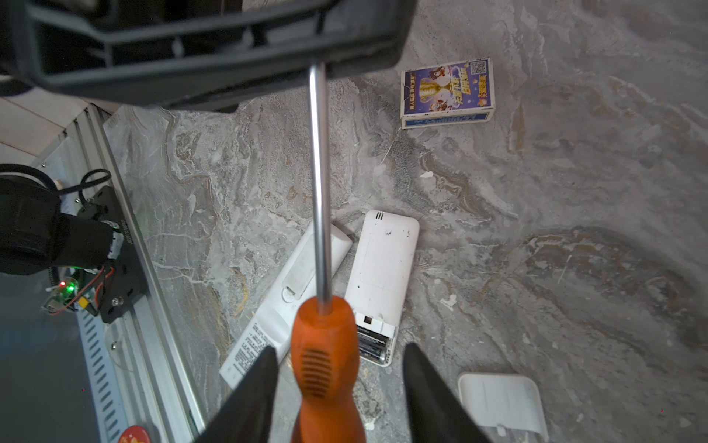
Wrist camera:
**aim check on the batteries at column 370, row 347, tolerance 2 inches**
No.

**What's the fingertip-to-target distance if the target is the longer remote at column 284, row 291? Answer in inches. Just the number.**
6.5

**Say whether the arm needs to shift left or right to align with the loose cover plate at column 501, row 402.**
right

**Given the gripper's current pointing direction, how far ahead of the fingertips is the loose cover plate at column 501, row 402? Answer in inches. Just the number.**
1.9

**Right or left: which way to slide the gripper toward the shorter remote at column 383, row 264?**
right

**How far ahead along the tool axis is the batteries at column 370, row 347 from the TCP? Answer in inches. Just the number.**
3.5

**In the wrist image, what vertical offset does the loose cover plate at column 501, row 402 have from the end effector's pointing axis? Answer in inches.**
4.7 down

